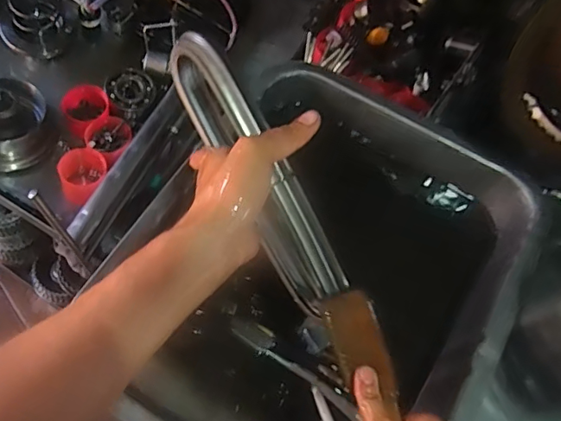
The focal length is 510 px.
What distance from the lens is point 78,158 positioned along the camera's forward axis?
2.272ft

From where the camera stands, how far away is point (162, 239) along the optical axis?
0.355 metres

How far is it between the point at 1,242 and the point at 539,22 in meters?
0.993

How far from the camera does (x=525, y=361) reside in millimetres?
589

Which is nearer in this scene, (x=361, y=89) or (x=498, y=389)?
(x=498, y=389)

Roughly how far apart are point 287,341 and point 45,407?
32.3cm

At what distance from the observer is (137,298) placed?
1.118 ft

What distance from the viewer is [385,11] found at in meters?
0.797

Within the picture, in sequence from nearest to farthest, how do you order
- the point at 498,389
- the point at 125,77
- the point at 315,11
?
the point at 498,389, the point at 125,77, the point at 315,11

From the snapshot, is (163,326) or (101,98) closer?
(163,326)

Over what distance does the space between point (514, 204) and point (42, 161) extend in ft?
2.067

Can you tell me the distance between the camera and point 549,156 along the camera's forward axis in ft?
2.448

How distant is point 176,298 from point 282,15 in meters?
0.720

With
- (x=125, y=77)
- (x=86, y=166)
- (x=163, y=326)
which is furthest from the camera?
(x=125, y=77)

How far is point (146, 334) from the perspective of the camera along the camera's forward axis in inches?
13.57

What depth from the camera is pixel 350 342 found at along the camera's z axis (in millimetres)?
417

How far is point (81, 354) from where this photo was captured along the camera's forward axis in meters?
0.316

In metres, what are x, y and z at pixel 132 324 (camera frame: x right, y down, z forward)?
(-0.103, 0.079, 0.338)

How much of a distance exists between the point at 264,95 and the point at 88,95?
0.913 feet

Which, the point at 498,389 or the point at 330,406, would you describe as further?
the point at 498,389

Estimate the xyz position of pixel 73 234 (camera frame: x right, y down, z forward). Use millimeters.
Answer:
(-264, 30, 614)

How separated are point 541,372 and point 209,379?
0.343 m

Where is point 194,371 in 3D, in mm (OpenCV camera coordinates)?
(-94, 177, 542)
